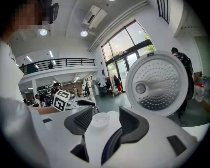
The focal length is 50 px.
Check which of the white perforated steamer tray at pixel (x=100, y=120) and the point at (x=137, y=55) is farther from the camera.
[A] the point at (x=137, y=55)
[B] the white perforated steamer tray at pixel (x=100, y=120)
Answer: [A] the point at (x=137, y=55)
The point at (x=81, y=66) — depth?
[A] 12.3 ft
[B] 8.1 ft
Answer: [A] 12.3 ft
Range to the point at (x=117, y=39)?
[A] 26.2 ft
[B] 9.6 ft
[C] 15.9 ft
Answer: [B] 9.6 ft
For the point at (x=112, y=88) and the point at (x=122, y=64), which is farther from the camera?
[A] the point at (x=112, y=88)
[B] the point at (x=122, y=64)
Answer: [A] the point at (x=112, y=88)
